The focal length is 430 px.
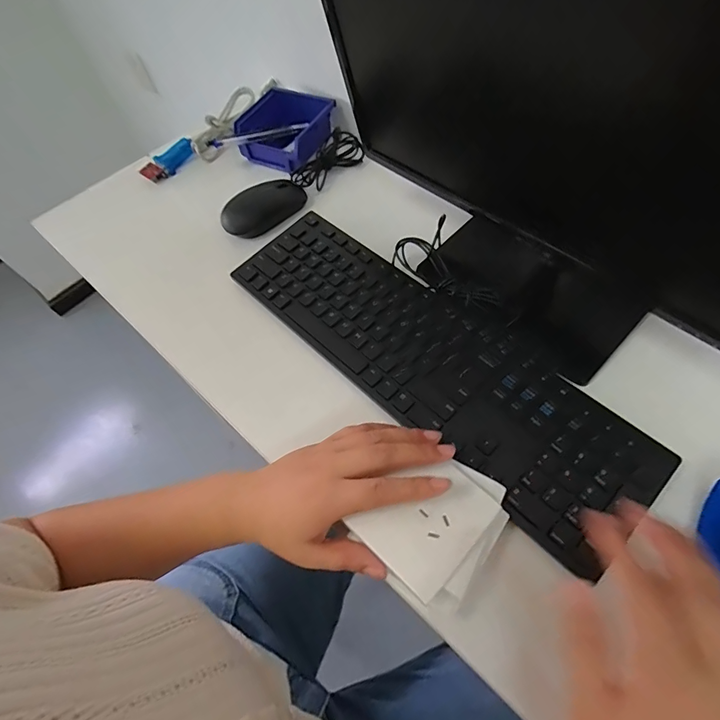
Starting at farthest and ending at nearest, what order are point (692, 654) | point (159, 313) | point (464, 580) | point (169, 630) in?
point (159, 313) > point (464, 580) > point (169, 630) > point (692, 654)

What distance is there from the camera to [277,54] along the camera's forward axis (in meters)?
0.906

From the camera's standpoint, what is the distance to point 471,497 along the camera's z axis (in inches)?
12.22

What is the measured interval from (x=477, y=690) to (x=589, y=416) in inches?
12.78

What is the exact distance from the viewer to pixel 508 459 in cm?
34.6

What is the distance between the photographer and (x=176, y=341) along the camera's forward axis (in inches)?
34.12

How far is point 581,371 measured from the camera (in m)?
0.390

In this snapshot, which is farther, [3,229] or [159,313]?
[3,229]

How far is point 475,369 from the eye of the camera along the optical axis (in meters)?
0.386

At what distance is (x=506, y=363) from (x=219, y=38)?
717mm

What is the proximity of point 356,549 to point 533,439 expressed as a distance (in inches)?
6.63

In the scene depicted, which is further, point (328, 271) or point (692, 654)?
point (328, 271)

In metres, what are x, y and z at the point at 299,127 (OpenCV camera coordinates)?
(-0.085, -0.326, 0.599)

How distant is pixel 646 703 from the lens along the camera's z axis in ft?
0.631

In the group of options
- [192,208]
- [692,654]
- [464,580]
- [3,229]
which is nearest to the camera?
[692,654]

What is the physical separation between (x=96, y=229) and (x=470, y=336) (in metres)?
0.502

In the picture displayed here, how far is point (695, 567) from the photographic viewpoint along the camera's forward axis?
0.230 meters

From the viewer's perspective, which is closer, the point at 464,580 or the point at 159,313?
the point at 464,580

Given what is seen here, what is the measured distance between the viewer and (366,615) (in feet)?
3.220

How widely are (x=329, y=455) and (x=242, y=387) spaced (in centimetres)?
76.2

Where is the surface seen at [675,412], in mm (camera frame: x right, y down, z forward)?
(273, 46, 371)

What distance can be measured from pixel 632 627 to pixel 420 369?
234mm

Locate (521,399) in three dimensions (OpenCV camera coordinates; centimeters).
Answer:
(13.8, 3.4, 36.6)
